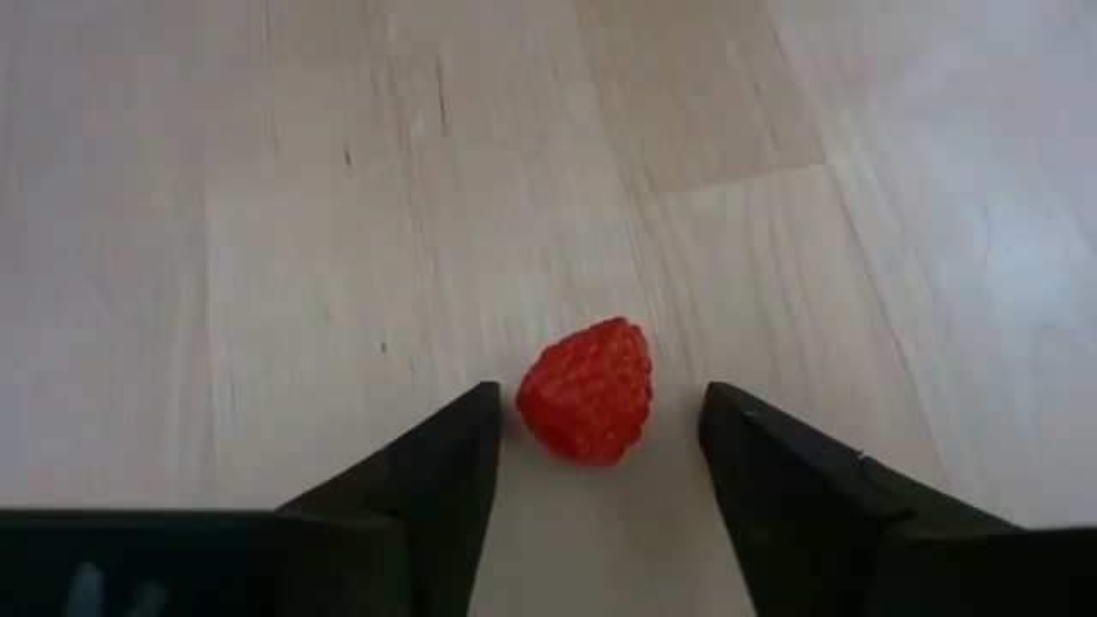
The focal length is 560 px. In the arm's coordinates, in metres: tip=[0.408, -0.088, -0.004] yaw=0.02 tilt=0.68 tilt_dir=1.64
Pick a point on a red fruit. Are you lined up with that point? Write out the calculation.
Red fruit: pixel (585, 393)
Spot straight below the gripper: (605, 410)
Error right in the picture ≈ -0.004 m
Error up in the picture ≈ 0.000 m
Picture right, in the arm's axes = (cos(yaw), sin(yaw)) = (cos(0.02), sin(0.02)) = (1.000, 0.020)
Picture up, in the arm's axes = (-sin(yaw), cos(yaw)) = (-0.020, 1.000)
Move = error right × picture right + error up × picture up = -0.004 × (1.000, 0.020) + 0.000 × (-0.020, 1.000) = (-0.004, 0.000) m
Target = tip + move = (0.408, -0.088) + (-0.004, 0.000) = (0.404, -0.088) m
Distance to move = √((-0.004)² + 0.000²) = 0.004 m
Lined up (within 0.02 m)? 0.004 < 0.02, so yes
